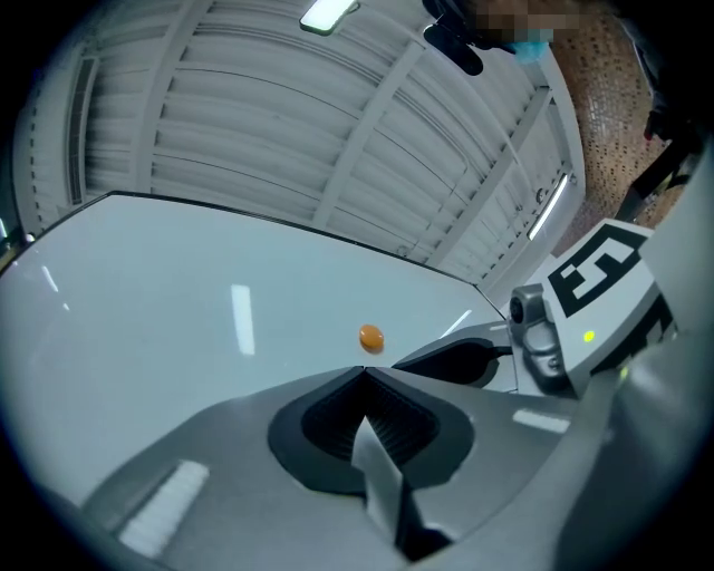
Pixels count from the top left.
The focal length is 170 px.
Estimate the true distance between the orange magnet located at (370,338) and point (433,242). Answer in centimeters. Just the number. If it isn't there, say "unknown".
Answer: 211.9
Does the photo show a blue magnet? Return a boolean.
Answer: false
